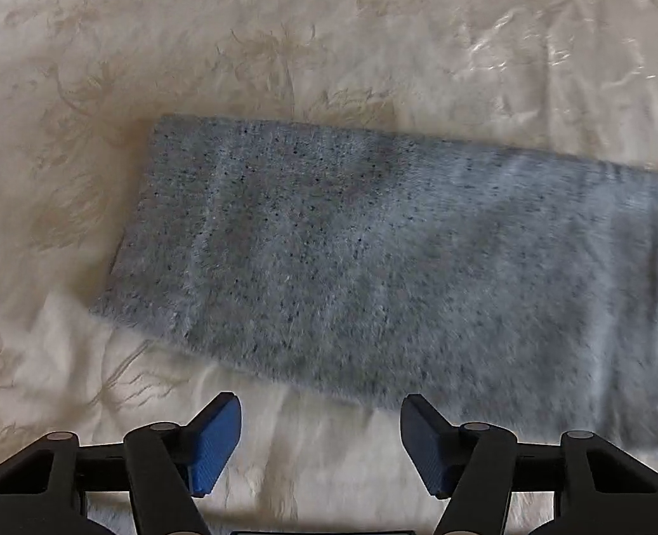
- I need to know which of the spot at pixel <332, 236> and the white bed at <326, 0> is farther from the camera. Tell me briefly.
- The white bed at <326, 0>, I'd say.
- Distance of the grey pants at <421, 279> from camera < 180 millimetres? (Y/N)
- N.
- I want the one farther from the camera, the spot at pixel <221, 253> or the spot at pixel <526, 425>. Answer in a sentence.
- I'd go with the spot at pixel <221, 253>.
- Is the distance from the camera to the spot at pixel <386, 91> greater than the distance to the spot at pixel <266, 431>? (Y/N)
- Y.
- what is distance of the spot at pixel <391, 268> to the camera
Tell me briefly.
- Approximately 234 millimetres.
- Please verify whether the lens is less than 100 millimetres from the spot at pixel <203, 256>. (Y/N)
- N.
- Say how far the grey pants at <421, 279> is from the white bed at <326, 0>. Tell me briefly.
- 207 millimetres or so.
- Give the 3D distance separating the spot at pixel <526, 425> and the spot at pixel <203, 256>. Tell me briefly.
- Close to 180 millimetres.
